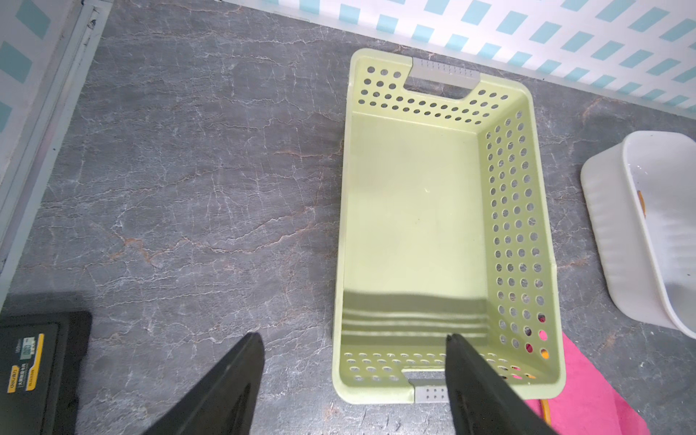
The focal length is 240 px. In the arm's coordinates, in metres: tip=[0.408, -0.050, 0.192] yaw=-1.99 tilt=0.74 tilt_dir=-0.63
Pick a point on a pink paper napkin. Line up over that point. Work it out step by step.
Pink paper napkin: pixel (588, 410)
Where the gripper would land: (318, 304)
Offset right in the image ≈ 0.332 m
Offset up in the image ≈ -0.121 m
Image right, in the arm's axes = (cos(yaw), sin(yaw)) = (cos(-1.99), sin(-1.99)) = (-0.407, -0.913)
Image up, in the arm's axes = (-sin(yaw), cos(yaw)) = (0.913, -0.407)
Move = offset right × image right + offset up × image up = 0.332 × (-0.407, -0.913) + (-0.121) × (0.913, -0.407) = (-0.246, -0.254) m
Goal = tip + move = (0.408, -0.050) + (-0.246, -0.254) = (0.162, -0.304) m
Length of the move = √((-0.246)² + (-0.254)²) = 0.354 m
Lined up already (within 0.02 m)? 0.354 ≥ 0.02, so no
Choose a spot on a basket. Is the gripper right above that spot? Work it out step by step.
Basket: pixel (448, 263)
Where the gripper would land: (318, 304)
Offset right in the image ≈ 0.159 m
Offset up in the image ≈ 0.042 m
Image right, in the arm's axes = (cos(yaw), sin(yaw)) = (cos(-1.99), sin(-1.99)) = (-0.407, -0.913)
Image up, in the arm's axes = (-sin(yaw), cos(yaw)) = (0.913, -0.407)
Move = offset right × image right + offset up × image up = 0.159 × (-0.407, -0.913) + 0.042 × (0.913, -0.407) = (-0.026, -0.162) m
Goal = tip + move = (0.408, -0.050) + (-0.026, -0.162) = (0.382, -0.212) m
Length of the move = √((-0.026)² + (-0.162)²) = 0.164 m
Lined up (within 0.02 m)? 0.164 ≥ 0.02, so no
